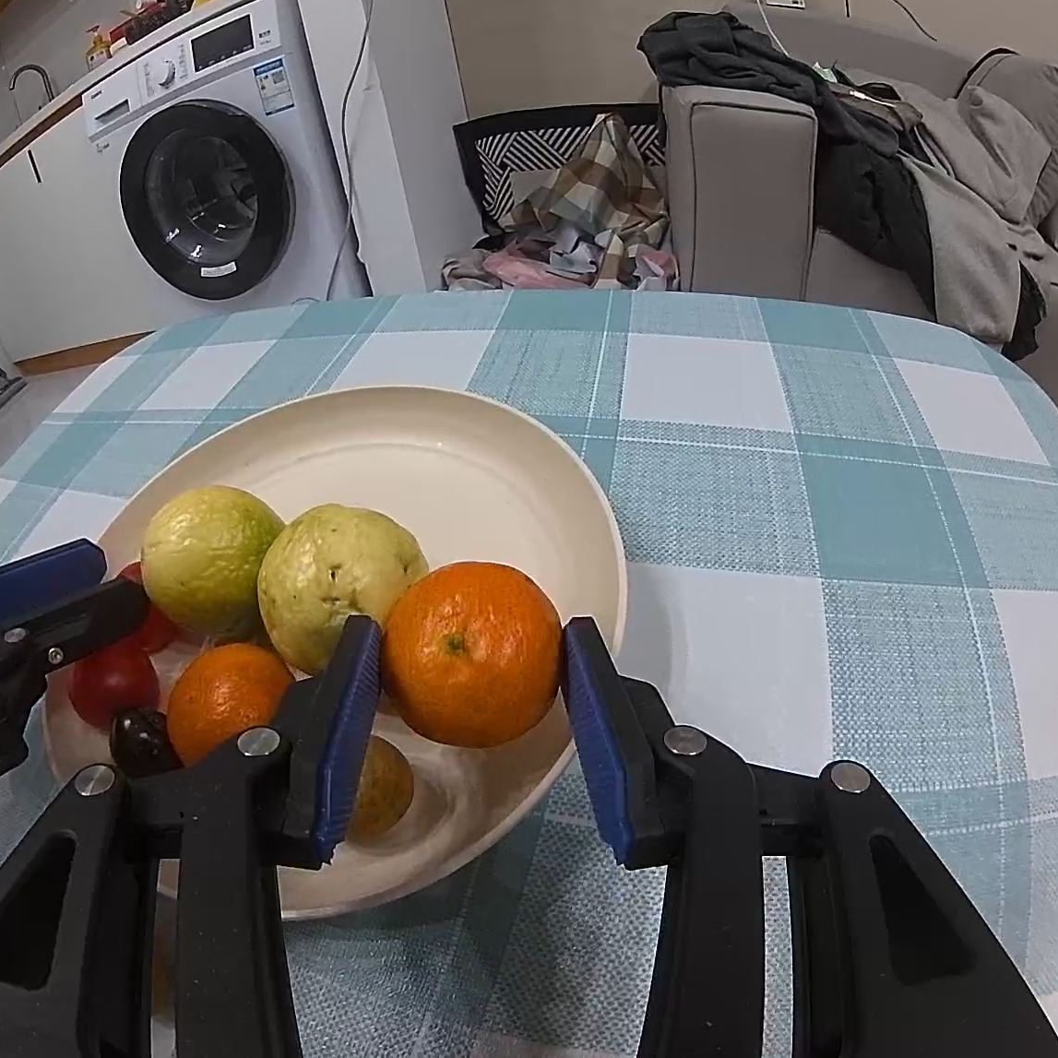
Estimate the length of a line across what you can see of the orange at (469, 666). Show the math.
Real span ≈ 3.8 cm
Endpoints: (467, 745), (474, 562)
Apparent span = √((474 − 467)² + (745 − 562)²) = 183 px
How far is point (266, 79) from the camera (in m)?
0.802
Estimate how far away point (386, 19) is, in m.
0.799
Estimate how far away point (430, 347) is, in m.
0.305
